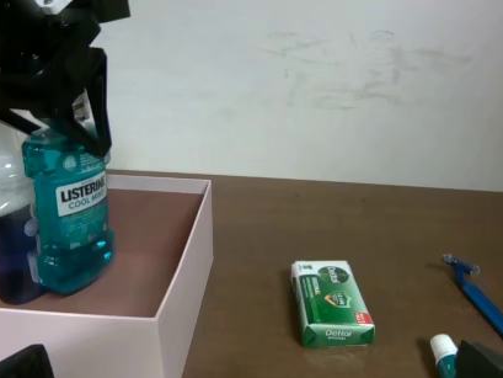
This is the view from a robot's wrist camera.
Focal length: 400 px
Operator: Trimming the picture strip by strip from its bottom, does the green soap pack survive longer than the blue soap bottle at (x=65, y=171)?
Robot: No.
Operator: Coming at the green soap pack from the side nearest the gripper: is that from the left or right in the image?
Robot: Left.
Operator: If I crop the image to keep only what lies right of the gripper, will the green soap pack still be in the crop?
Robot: Yes.
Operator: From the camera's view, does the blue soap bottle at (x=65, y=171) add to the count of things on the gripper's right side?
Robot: No.
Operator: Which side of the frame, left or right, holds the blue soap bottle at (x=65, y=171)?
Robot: Left.
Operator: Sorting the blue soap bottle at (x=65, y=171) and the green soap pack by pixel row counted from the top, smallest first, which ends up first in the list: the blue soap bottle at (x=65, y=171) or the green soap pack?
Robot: The blue soap bottle.
